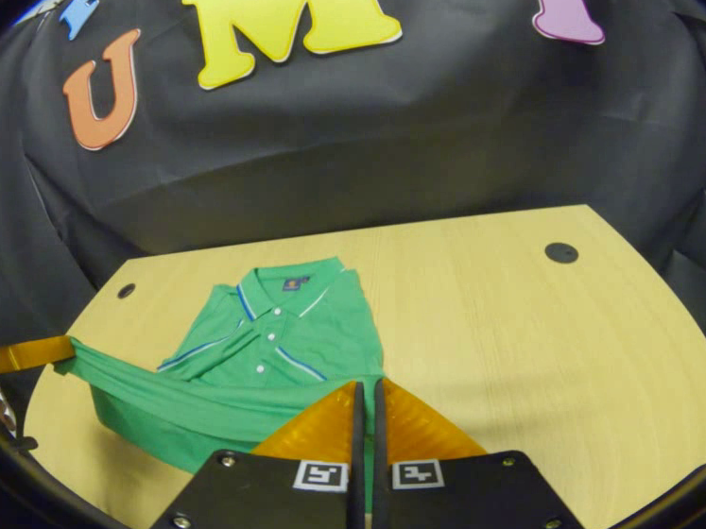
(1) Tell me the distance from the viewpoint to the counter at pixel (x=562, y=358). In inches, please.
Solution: roughly 9.9 in
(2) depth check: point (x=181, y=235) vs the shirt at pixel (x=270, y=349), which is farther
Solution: point (x=181, y=235)
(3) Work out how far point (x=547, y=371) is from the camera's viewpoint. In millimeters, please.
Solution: roughly 247 mm
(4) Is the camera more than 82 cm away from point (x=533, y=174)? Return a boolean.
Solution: false
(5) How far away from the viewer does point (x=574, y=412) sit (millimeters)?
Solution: roughly 198 mm
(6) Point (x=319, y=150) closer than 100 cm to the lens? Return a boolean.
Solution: true
